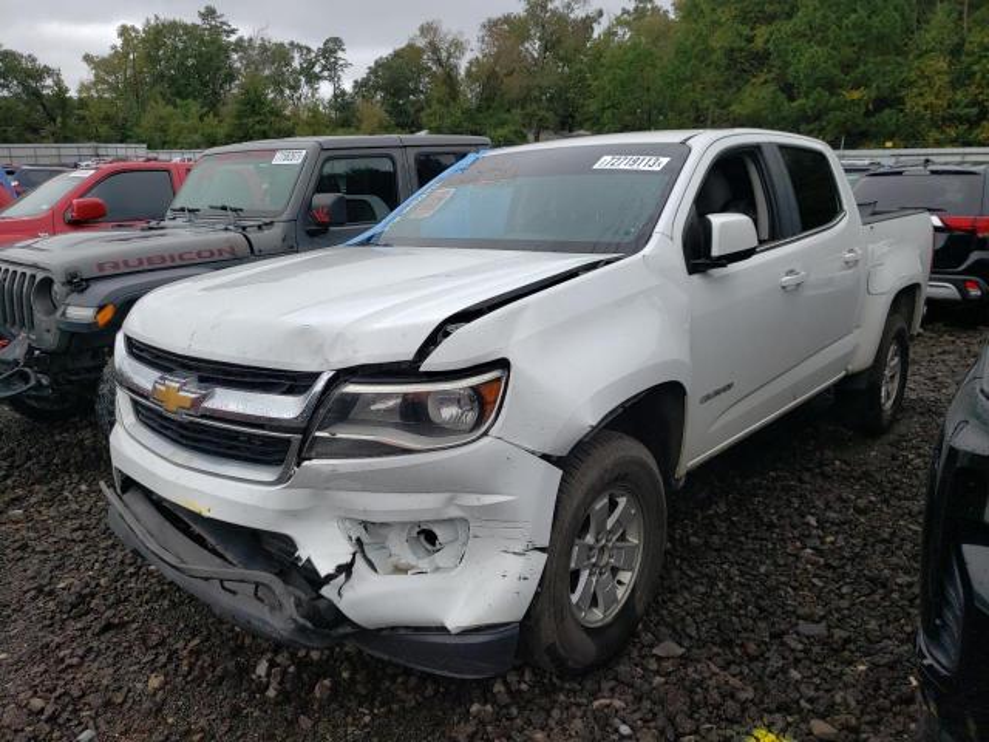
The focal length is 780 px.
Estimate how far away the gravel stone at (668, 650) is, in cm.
272.5
